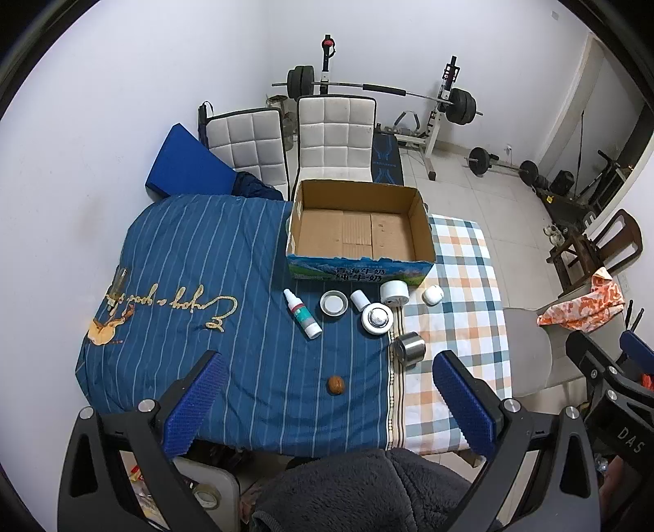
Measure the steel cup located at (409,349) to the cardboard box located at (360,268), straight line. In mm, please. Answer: 206 millimeters
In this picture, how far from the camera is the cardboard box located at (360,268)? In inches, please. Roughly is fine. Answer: 22 inches
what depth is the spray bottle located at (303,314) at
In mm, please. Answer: 554 millimeters
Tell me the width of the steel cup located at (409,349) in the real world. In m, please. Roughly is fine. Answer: 0.07 meters
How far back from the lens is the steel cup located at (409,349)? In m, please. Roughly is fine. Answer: 0.48 meters
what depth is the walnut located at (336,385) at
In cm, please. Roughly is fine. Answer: 48 centimeters
